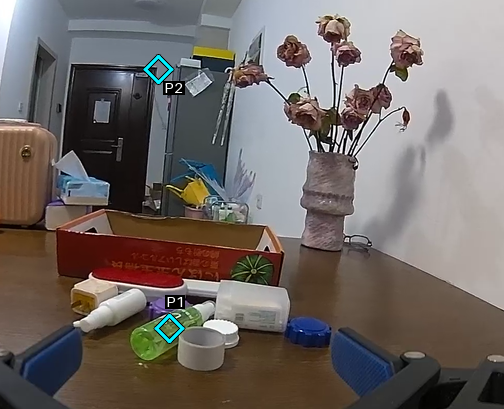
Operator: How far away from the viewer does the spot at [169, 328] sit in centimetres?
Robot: about 33.9 cm
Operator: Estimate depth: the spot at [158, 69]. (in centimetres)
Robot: about 486.5 cm
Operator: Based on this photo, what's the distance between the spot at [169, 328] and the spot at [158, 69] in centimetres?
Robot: about 506.6 cm
